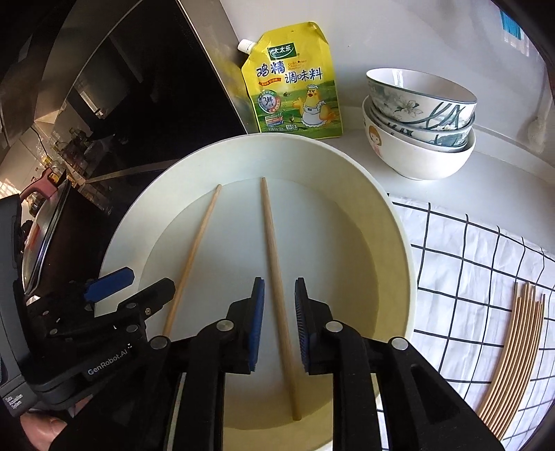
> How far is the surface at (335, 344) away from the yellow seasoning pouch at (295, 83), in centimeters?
Close to 29.5 cm.
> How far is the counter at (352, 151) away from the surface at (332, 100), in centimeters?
Close to 7.7 cm.
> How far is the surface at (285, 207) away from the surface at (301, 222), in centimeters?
Close to 2.5 cm.
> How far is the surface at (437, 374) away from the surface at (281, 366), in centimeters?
Close to 12.4 cm.
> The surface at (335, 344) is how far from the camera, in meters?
Approximately 0.070 m.
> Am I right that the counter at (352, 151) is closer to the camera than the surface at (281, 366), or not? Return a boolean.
false
